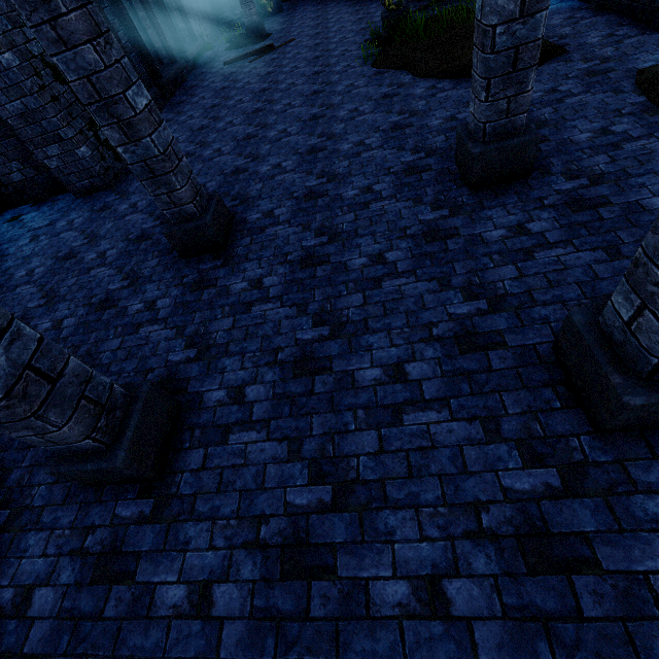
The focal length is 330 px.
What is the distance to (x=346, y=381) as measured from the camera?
2.92m

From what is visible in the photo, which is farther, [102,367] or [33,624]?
[102,367]

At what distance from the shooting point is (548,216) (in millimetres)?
3502

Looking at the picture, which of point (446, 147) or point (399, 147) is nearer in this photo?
point (446, 147)

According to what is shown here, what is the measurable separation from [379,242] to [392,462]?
8.31 ft

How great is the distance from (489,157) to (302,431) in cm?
362

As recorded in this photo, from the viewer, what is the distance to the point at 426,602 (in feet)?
6.26

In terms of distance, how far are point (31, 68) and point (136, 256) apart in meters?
4.24

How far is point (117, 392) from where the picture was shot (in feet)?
8.59

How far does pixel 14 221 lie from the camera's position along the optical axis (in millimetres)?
7699

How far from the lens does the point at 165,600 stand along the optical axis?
7.38ft

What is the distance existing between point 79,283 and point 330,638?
565cm

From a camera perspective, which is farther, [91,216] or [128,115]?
[91,216]

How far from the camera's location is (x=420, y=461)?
2371mm

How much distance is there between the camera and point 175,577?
2.32 m

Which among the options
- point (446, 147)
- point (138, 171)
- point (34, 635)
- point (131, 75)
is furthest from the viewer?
point (446, 147)

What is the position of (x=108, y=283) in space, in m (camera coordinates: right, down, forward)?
(-3.30, -0.68, 4.93)

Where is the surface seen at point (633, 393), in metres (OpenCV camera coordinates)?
(1.69, 0.36, 1.83)

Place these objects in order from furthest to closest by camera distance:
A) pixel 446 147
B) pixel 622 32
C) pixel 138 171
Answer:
pixel 622 32, pixel 446 147, pixel 138 171

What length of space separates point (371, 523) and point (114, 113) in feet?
14.7

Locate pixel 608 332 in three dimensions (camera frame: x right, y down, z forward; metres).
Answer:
(1.72, 0.02, 2.03)

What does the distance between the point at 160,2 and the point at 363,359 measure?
15.2m

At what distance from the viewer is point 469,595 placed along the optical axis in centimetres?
188
